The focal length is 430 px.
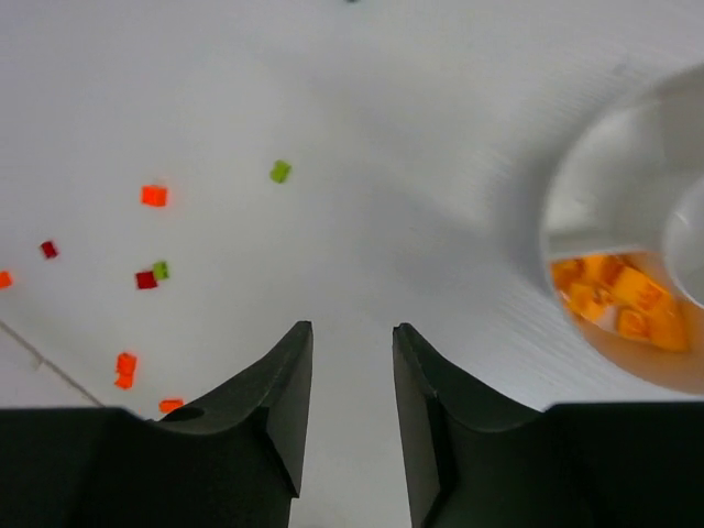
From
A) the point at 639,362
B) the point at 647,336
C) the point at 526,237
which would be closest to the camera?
the point at 639,362

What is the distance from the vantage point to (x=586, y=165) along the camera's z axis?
0.261 m

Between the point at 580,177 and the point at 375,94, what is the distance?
0.150 metres

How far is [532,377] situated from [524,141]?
6.51 inches

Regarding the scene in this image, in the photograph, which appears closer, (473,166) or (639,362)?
(639,362)

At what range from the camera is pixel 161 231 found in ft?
1.282

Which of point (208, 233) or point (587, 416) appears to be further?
point (208, 233)

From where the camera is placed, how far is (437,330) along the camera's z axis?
326 mm

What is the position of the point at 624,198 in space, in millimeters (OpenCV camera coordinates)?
(158, -42, 257)

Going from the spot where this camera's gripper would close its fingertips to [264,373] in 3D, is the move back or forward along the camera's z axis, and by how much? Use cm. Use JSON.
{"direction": "back", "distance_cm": 5.1}

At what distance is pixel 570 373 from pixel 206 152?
0.331m

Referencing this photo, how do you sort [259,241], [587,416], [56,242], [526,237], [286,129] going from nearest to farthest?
1. [587,416]
2. [526,237]
3. [286,129]
4. [259,241]
5. [56,242]

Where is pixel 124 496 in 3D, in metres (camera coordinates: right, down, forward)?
(-0.019, 0.018, 0.034)

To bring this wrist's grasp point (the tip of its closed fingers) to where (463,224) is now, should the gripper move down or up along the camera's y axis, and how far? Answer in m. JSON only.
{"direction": "up", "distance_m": 0.053}

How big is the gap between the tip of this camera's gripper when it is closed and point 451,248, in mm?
181

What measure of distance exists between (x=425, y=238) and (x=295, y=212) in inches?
4.16

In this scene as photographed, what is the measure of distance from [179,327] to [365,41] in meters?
0.293

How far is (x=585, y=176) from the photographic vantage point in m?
0.263

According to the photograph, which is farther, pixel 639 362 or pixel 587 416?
pixel 639 362

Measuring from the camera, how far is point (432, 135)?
303 millimetres

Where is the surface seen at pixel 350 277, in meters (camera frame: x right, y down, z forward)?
(-0.008, 0.007, 0.341)

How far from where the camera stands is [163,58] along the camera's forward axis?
361 millimetres

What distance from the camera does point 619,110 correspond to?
0.819 feet

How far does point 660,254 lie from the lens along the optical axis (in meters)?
0.175

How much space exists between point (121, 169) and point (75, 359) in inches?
8.40

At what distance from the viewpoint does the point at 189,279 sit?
1.279ft

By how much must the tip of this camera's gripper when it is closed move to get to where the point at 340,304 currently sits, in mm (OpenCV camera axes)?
(-13, 6, 198)
